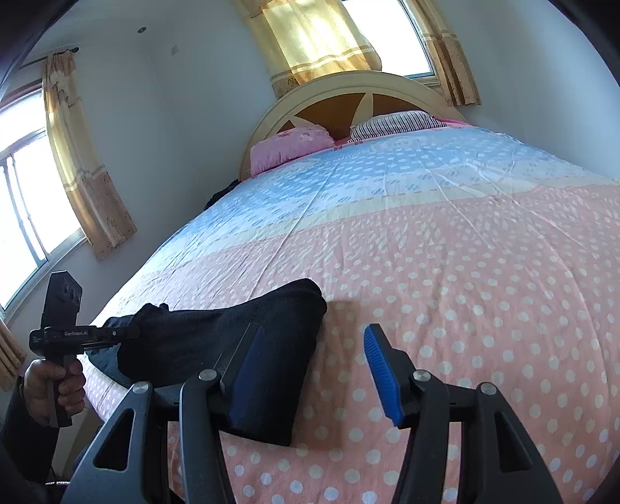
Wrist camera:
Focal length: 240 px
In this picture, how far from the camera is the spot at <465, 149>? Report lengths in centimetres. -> The depth is 59.1 centimetres.
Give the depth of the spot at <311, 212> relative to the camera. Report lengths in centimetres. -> 52.0 centimetres, roughly.
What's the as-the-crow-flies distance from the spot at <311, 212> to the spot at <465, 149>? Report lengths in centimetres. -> Around 56.8 centimetres.
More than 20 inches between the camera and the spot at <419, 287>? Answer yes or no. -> No
